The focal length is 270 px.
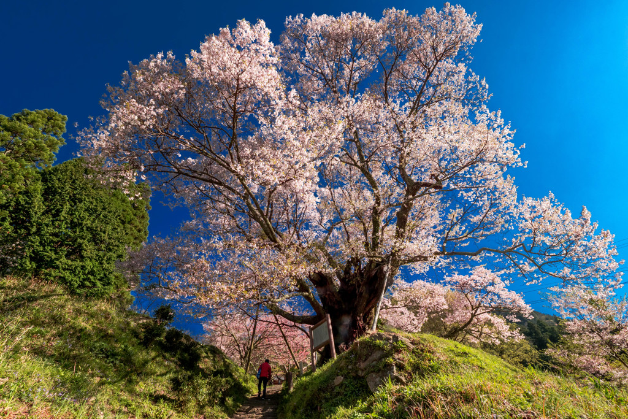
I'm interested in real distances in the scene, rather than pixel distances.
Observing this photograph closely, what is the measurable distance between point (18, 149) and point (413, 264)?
741 inches

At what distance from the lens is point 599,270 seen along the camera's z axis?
31.3 ft

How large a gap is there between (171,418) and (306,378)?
384 cm

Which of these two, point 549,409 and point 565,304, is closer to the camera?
point 549,409

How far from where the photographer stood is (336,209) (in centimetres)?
1223

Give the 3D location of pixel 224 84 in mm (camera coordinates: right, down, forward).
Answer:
(-2779, -3851, 8281)

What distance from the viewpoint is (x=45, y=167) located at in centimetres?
1203

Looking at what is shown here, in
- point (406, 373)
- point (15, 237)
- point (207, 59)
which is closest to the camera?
point (406, 373)

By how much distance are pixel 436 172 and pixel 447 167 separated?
0.76 m

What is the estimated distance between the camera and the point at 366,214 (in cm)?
1372

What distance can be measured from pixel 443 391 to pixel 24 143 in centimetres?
1845

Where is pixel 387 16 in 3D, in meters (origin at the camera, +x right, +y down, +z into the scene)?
(3.47, -9.11, 12.66)

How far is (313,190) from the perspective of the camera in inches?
500

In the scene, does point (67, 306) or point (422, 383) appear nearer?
point (422, 383)

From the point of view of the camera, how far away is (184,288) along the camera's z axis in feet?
30.2

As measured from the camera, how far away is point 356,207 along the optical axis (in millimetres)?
13297

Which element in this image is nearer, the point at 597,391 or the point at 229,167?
the point at 597,391

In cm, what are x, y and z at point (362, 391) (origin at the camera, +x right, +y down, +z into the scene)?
(98, 368, 543)

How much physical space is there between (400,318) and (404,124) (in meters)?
15.2

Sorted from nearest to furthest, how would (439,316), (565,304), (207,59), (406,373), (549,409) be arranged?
(549,409)
(406,373)
(207,59)
(565,304)
(439,316)

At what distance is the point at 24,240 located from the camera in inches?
416

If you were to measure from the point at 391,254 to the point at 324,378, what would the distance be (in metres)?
5.46

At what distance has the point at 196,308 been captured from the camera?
10227 mm
